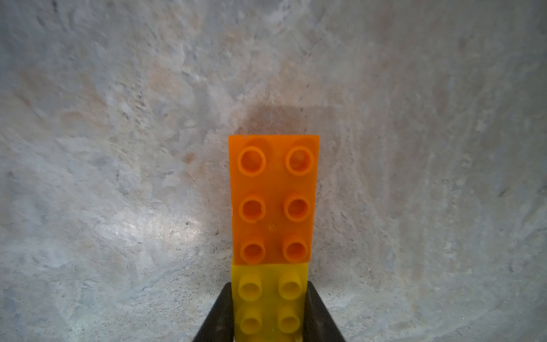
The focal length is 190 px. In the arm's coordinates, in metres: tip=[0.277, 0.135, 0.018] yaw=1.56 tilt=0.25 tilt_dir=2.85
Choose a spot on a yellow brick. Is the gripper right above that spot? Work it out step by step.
Yellow brick: at (269, 274)
Going straight down, the gripper lands at: (267, 289)
Offset right in the picture ~ 0.000 m
Offset up in the picture ~ 0.019 m
Picture right, in the arm's axes = (cos(yaw), sin(yaw)) = (cos(1.56), sin(1.56)) = (0.011, 1.000)
Picture up, in the arm's axes = (-sin(yaw), cos(yaw)) = (-1.000, 0.011)
Move = offset right * picture right + offset up * picture up = 0.000 * (0.011, 1.000) + 0.019 * (-1.000, 0.011) = (-0.019, 0.000) m
Goal = tip + move = (0.277, 0.135) + (-0.019, 0.000) = (0.258, 0.135) m
Length of the move = sqrt((-0.019)**2 + 0.000**2) = 0.019 m
Lined up (within 0.02 m)? 0.019 < 0.02, so yes
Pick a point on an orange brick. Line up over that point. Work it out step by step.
Orange brick: at (273, 195)
Going straight down, the gripper lands at: (267, 289)
Offset right in the picture ~ 0.000 m
Offset up in the picture ~ 0.050 m
Picture right, in the arm's axes = (cos(yaw), sin(yaw)) = (cos(1.56), sin(1.56)) = (0.011, 1.000)
Picture up, in the arm's axes = (-sin(yaw), cos(yaw)) = (-1.000, 0.011)
Move = offset right * picture right + offset up * picture up = 0.000 * (0.011, 1.000) + 0.050 * (-1.000, 0.011) = (-0.050, 0.001) m
Goal = tip + move = (0.277, 0.135) + (-0.050, 0.001) = (0.227, 0.136) m
Length of the move = sqrt((-0.050)**2 + 0.001**2) = 0.050 m
Lined up before moving (within 0.02 m)? 0.050 >= 0.02, so no
